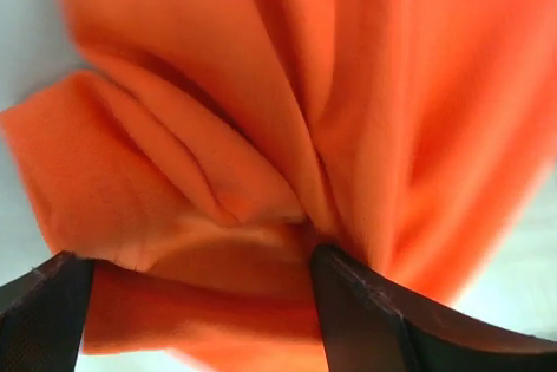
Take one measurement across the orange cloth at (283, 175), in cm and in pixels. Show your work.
Actual span ≈ 15.9 cm
Edge pixels: (21, 175), (541, 175)
Span in the image = 541 − 21 = 520 px
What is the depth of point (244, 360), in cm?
14.8
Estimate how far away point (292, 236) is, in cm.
13.3
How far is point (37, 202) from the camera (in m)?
0.124
